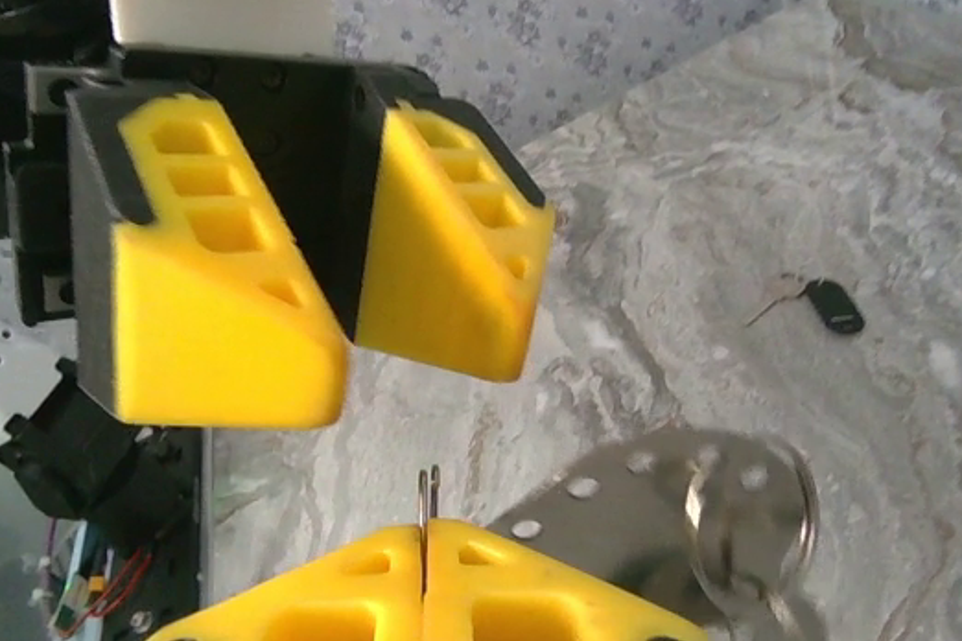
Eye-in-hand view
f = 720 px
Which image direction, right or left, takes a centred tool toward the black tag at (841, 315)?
right
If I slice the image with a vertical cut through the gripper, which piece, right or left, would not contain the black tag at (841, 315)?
left
